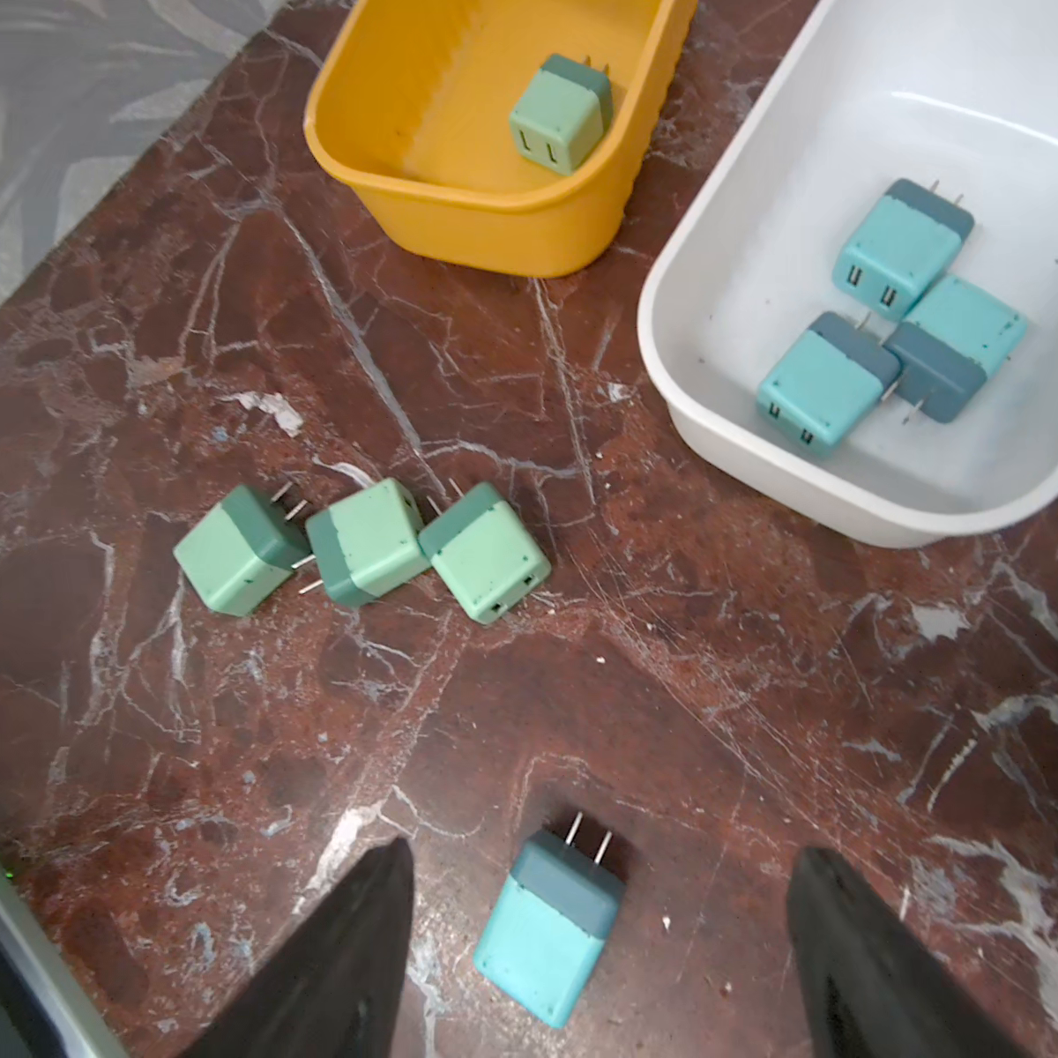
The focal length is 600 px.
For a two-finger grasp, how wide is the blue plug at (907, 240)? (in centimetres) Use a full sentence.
The blue plug at (907, 240) is approximately 4.1 centimetres in width.
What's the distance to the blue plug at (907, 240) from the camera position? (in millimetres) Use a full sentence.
From where the picture was taken, the blue plug at (907, 240) is about 264 millimetres away.
